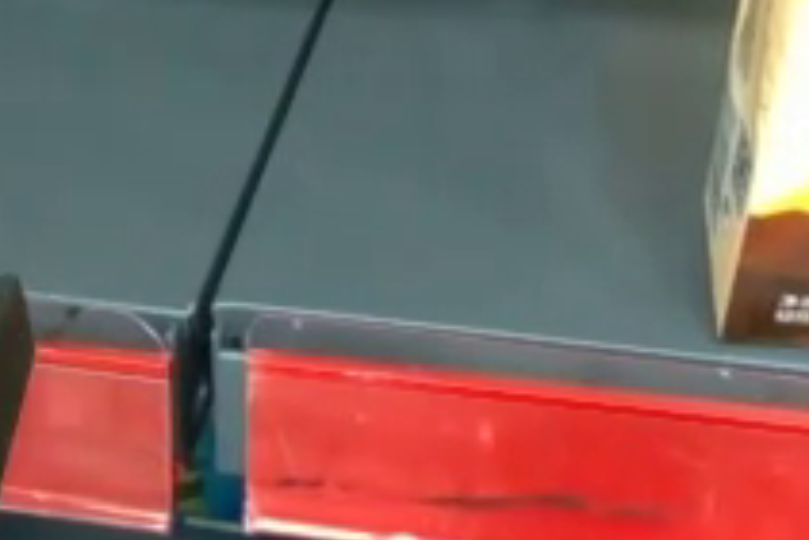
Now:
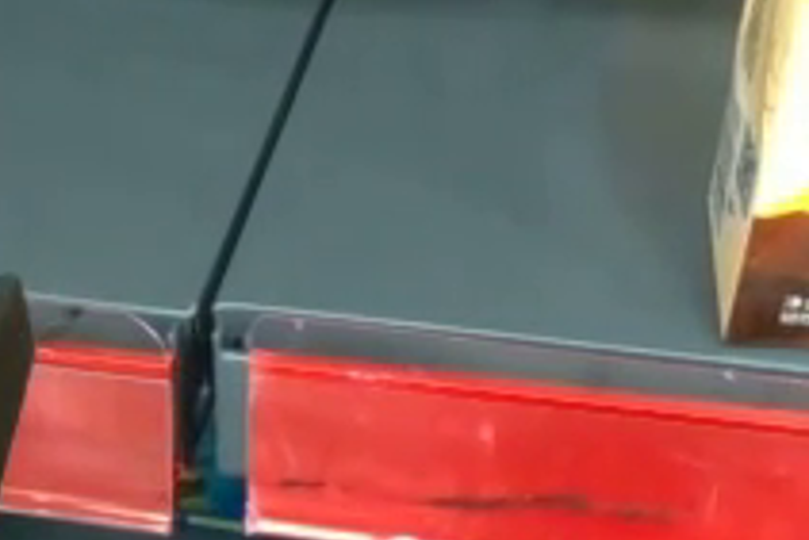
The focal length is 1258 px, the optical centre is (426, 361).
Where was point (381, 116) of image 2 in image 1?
[379, 117]
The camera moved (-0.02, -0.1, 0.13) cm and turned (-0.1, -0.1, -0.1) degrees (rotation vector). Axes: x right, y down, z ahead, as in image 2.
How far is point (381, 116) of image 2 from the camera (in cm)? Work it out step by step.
Same point in image 1: (379, 117)
Lens distortion: small
Corrected for the turn = (379, 117) rotated by (0.1, 0.1, 0.1) degrees = (382, 115)
Disparity in x = 382 - 381 = 1 px, too small to triangulate
Estimated depth: about 30.9 cm
